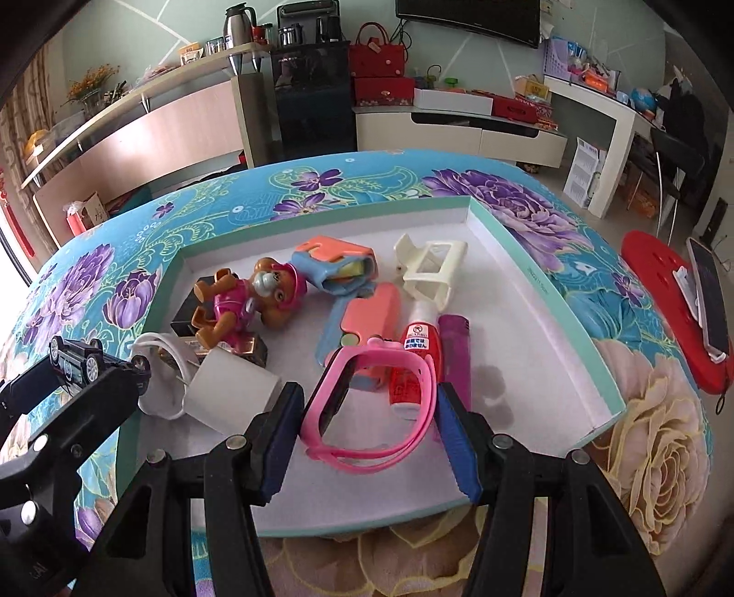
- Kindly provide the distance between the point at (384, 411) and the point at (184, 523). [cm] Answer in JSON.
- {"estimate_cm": 11.5}
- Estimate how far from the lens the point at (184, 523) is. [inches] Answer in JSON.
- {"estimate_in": 2.0}
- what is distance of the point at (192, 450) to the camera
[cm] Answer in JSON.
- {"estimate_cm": 13.2}
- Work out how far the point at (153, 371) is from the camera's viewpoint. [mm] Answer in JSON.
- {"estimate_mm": 145}
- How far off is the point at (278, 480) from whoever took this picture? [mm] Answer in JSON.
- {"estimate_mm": 76}
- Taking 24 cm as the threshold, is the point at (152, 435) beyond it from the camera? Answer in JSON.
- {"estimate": false}
